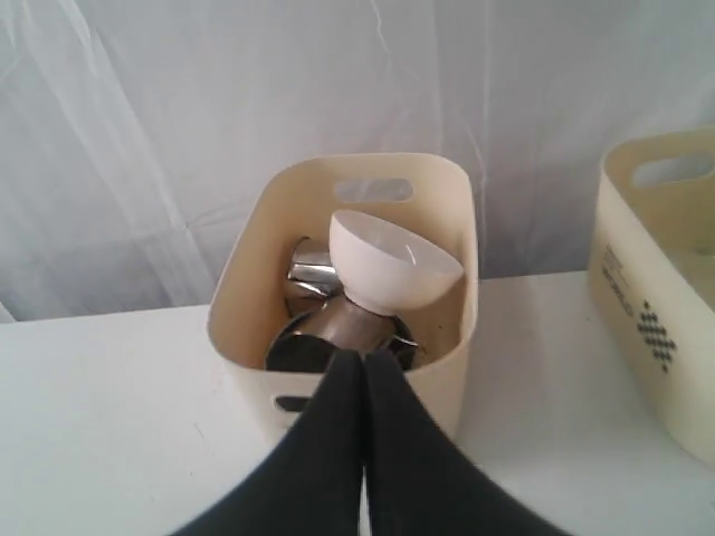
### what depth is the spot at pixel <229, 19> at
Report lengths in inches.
approximately 18 inches

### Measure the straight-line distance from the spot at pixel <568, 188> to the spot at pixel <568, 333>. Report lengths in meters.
approximately 0.16 meters

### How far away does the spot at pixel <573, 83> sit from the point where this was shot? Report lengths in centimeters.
approximately 50 centimeters

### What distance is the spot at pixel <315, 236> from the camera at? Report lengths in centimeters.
approximately 55 centimeters

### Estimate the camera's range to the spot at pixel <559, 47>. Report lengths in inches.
approximately 19 inches

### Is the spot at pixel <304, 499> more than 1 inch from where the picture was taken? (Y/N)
Y

